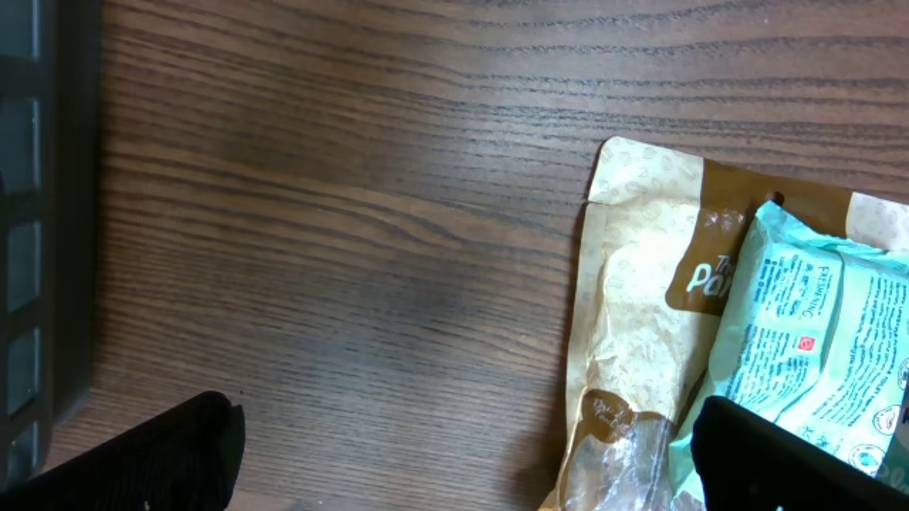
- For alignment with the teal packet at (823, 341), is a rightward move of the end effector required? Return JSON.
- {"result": true}
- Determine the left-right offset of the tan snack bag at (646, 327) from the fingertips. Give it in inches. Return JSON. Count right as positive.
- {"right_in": 3.1}
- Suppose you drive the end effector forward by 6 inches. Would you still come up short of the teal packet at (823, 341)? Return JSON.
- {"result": false}
